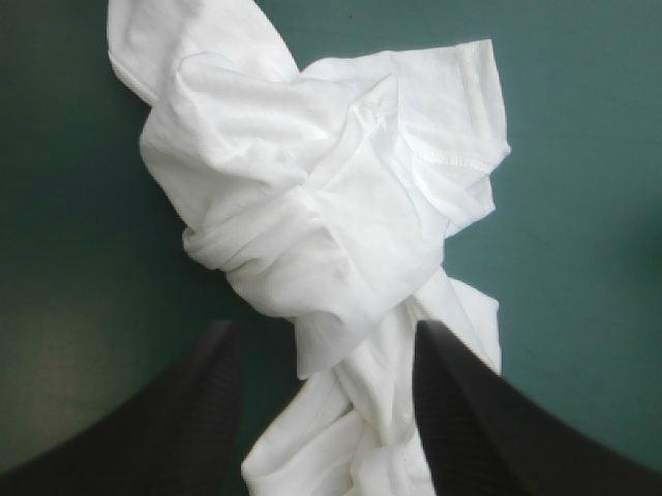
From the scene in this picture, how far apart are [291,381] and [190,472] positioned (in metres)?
0.162

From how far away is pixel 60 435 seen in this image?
0.229 metres

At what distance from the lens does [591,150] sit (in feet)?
0.882

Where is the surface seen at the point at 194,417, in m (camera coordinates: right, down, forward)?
(-0.021, 0.032, 0.084)

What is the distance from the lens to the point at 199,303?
24.1cm

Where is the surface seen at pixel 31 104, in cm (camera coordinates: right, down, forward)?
(-14.2, -5.7, 24.8)

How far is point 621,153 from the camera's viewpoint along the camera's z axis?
0.886 ft

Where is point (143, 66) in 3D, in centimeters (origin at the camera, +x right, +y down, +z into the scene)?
(-8.6, -7.4, 24.2)

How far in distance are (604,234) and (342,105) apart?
156 millimetres

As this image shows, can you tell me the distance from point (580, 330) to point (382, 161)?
0.138 meters

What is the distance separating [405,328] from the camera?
0.750ft

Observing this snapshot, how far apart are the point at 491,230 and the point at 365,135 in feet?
0.311

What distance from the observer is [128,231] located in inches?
9.59

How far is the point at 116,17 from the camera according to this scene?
248 mm

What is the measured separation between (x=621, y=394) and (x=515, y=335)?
58mm

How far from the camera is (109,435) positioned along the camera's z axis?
0.072 m

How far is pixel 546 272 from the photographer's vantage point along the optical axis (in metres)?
0.257

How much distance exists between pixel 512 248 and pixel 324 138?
0.121 m
